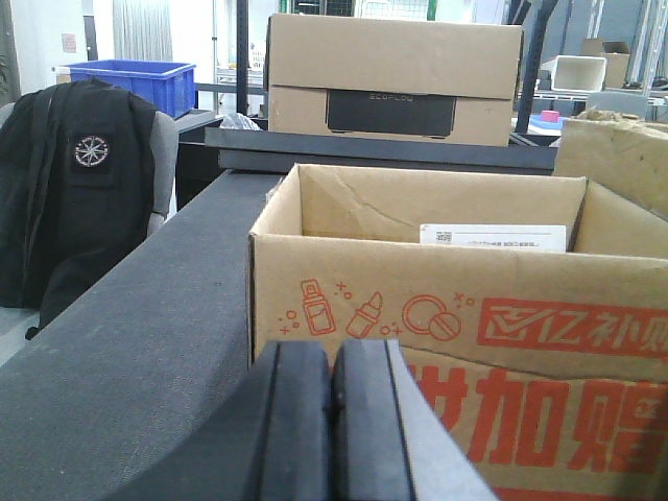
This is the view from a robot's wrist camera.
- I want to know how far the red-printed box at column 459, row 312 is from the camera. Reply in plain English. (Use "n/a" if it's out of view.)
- Looks like 8.9 inches.
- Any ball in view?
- no
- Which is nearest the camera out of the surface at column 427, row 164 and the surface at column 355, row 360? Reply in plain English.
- The surface at column 355, row 360 is nearer.
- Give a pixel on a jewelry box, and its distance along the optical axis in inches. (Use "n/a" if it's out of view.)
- n/a
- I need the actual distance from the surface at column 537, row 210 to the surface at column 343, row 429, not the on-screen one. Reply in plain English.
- Straight line: 13.4 inches.
